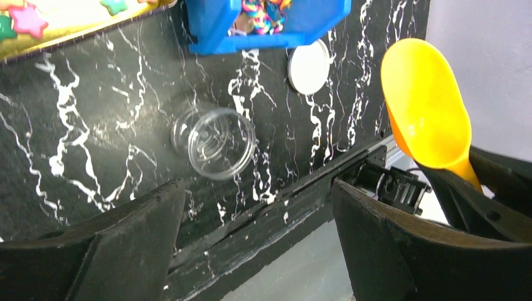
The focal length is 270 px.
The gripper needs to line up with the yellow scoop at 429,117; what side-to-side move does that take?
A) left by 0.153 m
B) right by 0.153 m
B) right by 0.153 m
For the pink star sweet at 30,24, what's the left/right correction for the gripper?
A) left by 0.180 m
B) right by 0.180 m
A) left by 0.180 m
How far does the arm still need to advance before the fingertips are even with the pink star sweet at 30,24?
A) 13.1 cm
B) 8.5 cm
A) 13.1 cm
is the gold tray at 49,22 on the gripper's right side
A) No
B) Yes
A) No
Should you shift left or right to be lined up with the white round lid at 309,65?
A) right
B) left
A) right
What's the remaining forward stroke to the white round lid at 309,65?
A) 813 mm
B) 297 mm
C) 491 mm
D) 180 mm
B) 297 mm
